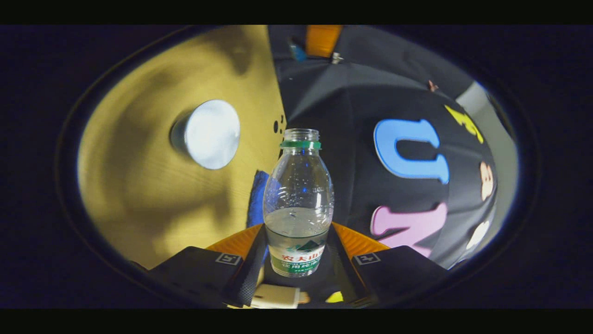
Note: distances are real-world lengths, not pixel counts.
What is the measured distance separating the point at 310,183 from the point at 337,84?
0.615 metres

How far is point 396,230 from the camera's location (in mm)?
346

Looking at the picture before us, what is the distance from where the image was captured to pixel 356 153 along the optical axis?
48.2cm

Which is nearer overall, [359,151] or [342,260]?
[342,260]

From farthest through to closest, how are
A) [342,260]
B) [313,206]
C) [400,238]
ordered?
[400,238], [313,206], [342,260]

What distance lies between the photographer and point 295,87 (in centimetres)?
51.3

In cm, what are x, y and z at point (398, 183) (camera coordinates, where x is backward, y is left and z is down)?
(-40.1, -36.7, 2.1)

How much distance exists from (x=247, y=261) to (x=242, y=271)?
13 mm

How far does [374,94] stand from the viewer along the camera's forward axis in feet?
1.406

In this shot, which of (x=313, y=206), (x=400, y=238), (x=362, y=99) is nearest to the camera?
(x=313, y=206)

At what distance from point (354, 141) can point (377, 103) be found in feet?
0.833

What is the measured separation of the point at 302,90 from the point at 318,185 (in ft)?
2.021

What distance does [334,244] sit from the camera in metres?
0.108

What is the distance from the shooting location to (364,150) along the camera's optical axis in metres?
0.472

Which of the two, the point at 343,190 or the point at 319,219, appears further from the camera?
the point at 343,190

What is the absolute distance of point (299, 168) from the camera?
108 millimetres

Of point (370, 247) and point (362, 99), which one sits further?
point (362, 99)

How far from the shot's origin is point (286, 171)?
110mm

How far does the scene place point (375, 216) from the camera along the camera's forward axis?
0.392m

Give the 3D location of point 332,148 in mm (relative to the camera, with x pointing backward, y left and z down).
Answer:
(-515, -137, -130)

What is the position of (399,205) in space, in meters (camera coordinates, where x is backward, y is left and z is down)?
(-0.377, -0.357, 0.107)

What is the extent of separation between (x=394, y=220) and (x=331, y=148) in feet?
1.269

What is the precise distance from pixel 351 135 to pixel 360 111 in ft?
0.449
